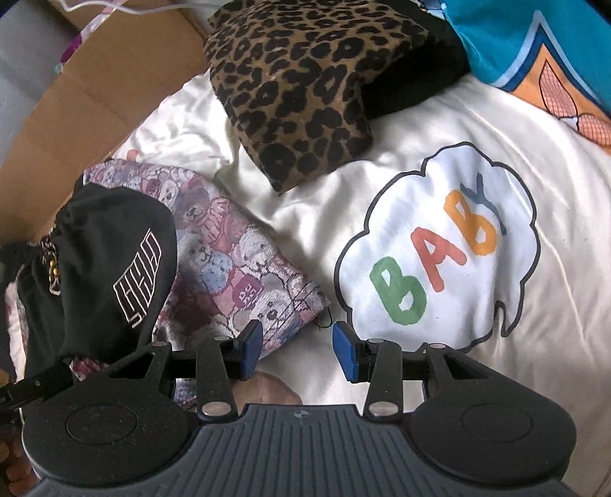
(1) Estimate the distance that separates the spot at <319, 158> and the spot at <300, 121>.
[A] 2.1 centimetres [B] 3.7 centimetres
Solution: B
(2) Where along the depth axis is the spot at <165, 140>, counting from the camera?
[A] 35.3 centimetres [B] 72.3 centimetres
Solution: A
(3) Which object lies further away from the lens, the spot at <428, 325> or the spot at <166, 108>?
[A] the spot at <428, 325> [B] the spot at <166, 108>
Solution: B
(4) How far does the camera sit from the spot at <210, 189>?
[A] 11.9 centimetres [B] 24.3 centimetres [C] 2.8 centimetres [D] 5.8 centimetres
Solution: B
